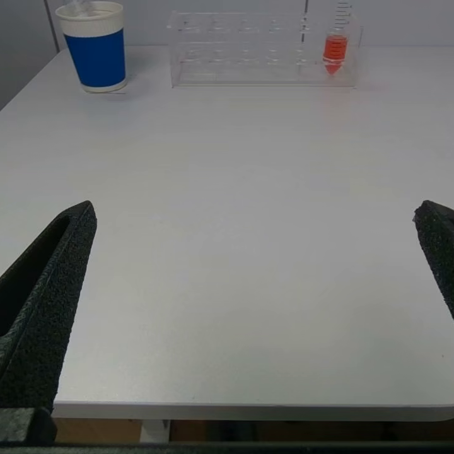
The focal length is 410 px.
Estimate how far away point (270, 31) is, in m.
0.540
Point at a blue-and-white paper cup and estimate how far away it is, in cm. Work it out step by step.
Pixel: (93, 29)
Endpoints: (68, 48), (124, 45)
Apparent size = √((124 - 68)² + (48 - 45)²) = 56 px
Physical size ≈ 6.6 cm
Distance = focal length · physical size / apparent size = 410 · 6.6 / 56 = 48.3 cm
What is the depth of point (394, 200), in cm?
34.2
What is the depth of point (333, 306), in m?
0.259
